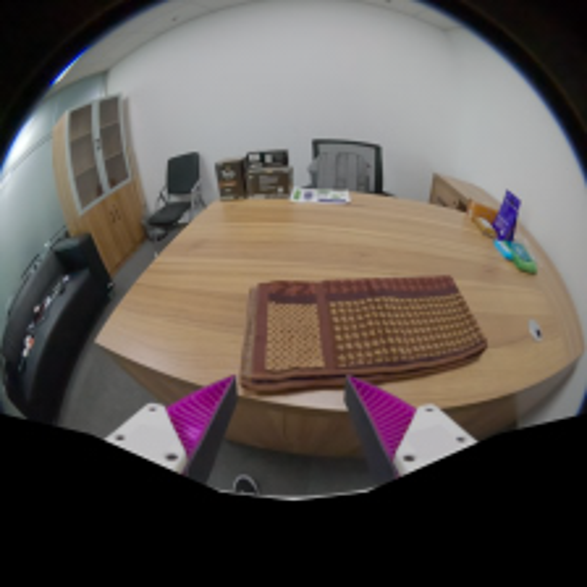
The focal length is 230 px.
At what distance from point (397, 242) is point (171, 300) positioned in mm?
507

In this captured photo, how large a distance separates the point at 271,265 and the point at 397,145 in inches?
66.22

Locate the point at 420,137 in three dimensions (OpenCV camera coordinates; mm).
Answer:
(1009, -1235, 1284)

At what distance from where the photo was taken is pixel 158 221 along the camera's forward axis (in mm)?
1587

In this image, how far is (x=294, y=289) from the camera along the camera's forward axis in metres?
0.364

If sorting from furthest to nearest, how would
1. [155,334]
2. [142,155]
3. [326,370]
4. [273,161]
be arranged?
[142,155] > [273,161] > [155,334] > [326,370]

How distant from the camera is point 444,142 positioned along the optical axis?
1243 millimetres

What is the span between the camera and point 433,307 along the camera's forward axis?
0.322 meters

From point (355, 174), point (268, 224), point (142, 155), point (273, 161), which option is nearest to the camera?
point (268, 224)

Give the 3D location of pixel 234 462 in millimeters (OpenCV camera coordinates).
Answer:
(-247, 706, 730)

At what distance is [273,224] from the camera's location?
1.895 ft

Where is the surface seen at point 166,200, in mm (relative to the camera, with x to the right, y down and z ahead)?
(-1235, -893, 1842)

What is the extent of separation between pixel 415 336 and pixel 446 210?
671 millimetres

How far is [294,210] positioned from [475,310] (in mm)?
532

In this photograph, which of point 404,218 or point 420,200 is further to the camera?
point 420,200

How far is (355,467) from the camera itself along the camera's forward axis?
2.292 feet

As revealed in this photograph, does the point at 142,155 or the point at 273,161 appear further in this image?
the point at 142,155

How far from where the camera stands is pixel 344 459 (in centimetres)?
73.0

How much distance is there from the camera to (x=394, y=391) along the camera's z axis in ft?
0.827

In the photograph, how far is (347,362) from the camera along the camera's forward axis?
270mm

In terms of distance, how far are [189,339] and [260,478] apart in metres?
0.764

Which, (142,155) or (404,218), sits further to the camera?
(142,155)

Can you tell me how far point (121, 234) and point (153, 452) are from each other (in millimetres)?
2445
